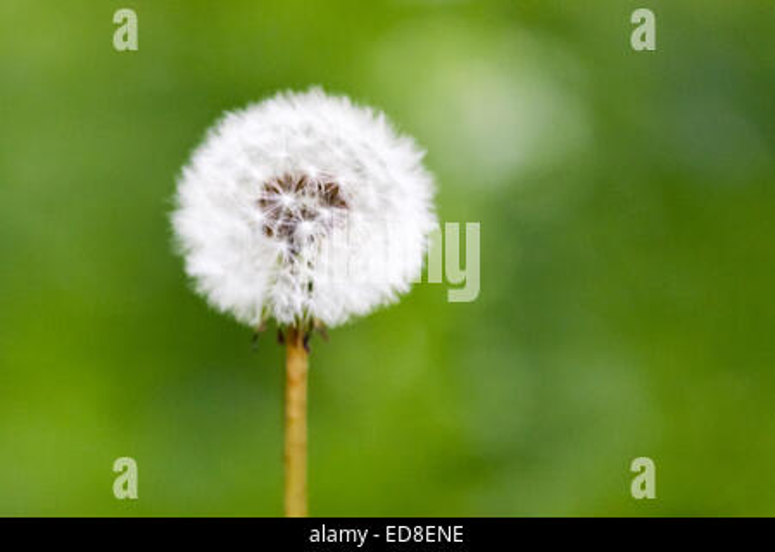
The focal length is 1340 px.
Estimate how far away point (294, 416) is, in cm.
23.3
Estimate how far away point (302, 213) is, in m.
0.25
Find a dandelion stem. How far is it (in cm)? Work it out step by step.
Pixel: (296, 425)
Edges: (296, 328), (296, 516)
Apparent span = 516 - 328 = 188 px
True span ≈ 3.3 cm
Distance from the camera = focal length * true span / apparent span = 1340 * 3.3 / 188 = 23.5 cm
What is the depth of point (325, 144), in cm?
25.7
